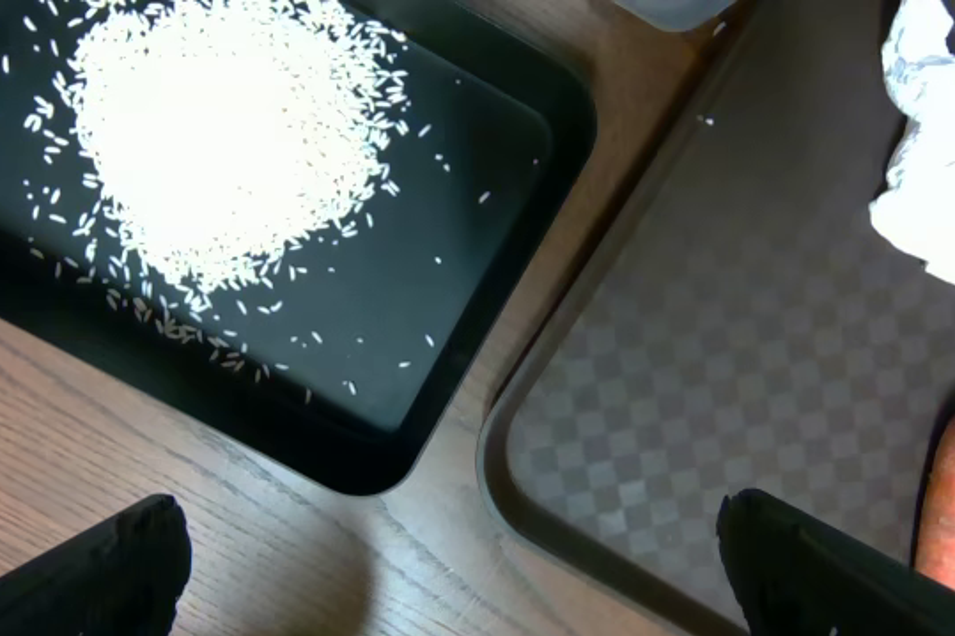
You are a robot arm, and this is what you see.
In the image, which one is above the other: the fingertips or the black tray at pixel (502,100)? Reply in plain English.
In the image, the black tray at pixel (502,100) is above the fingertips.

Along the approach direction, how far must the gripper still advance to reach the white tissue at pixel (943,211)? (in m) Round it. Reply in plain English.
The forward distance from the fingertips along the gripper's pointing direction to the white tissue at pixel (943,211) is 0.17 m.

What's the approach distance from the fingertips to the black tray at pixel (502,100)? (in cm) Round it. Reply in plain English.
Projected onto the approach axis, the distance from the fingertips to the black tray at pixel (502,100) comes to 19 cm.

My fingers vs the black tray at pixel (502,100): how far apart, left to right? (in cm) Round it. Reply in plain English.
The side-to-side move that centers the gripper on the black tray at pixel (502,100) is 2 cm to the right.

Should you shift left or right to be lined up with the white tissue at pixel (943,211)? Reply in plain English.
In the photo, the white tissue at pixel (943,211) is found to the right of the gripper.

